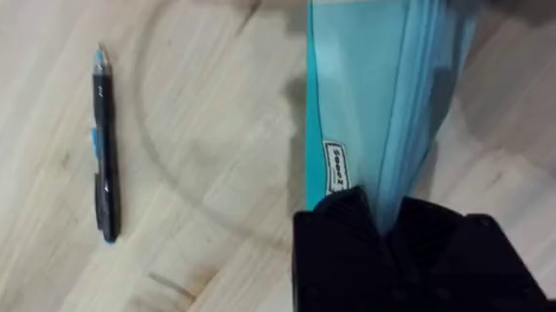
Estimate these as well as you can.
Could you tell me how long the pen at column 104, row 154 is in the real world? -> Physically, the pen at column 104, row 154 is about 0.146 m in length.
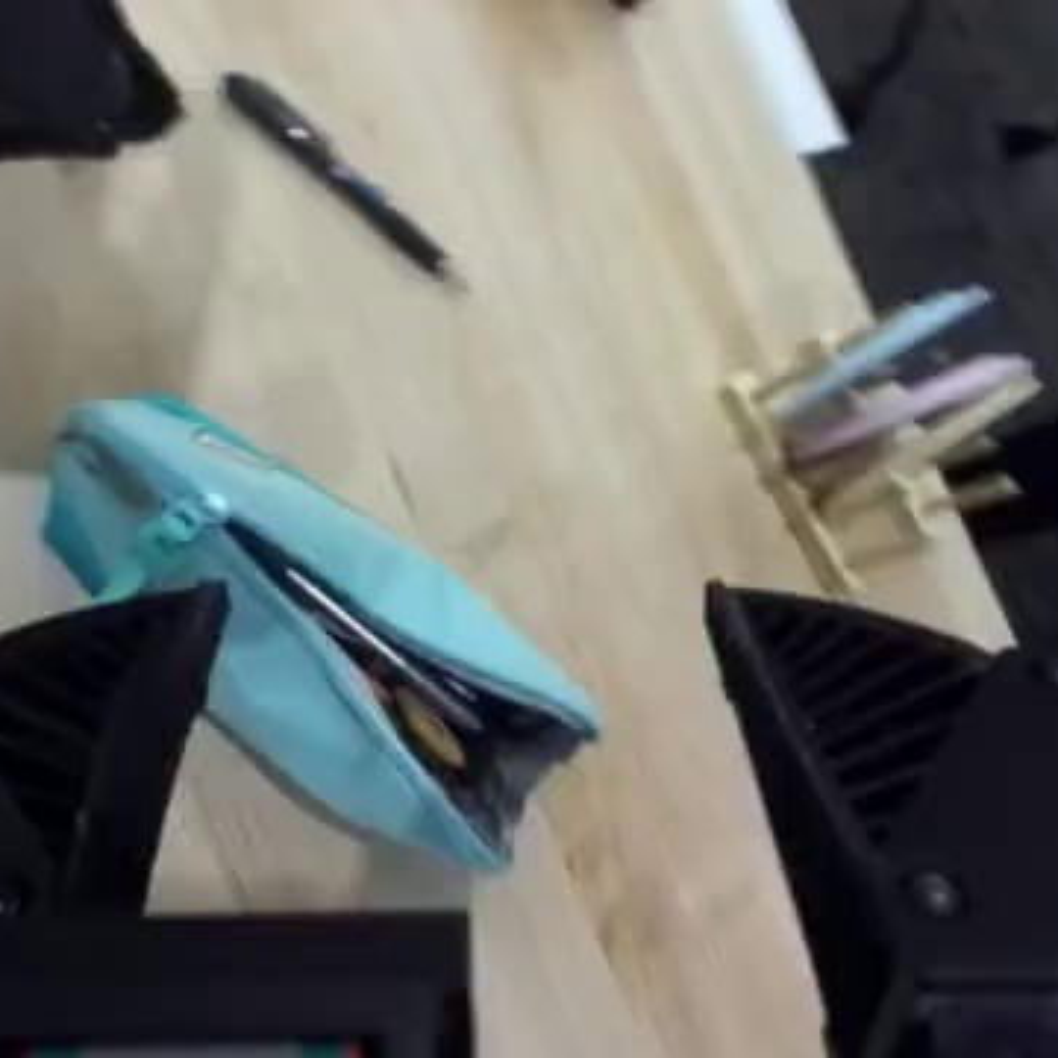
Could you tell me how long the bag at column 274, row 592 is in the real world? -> Physically, the bag at column 274, row 592 is about 0.224 m in length.
